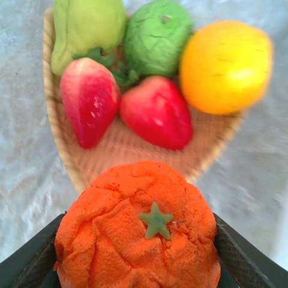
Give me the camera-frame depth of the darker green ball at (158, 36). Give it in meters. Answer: It's roughly 0.201 m from the lens.
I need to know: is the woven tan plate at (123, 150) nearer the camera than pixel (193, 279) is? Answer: No.
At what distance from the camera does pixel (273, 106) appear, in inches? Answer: 10.8 in from the camera.
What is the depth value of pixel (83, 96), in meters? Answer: Roughly 0.184 m.
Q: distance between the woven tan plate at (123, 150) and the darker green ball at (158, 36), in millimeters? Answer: Straight line: 107 mm.
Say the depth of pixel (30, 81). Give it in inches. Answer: Close to 10.2 in.
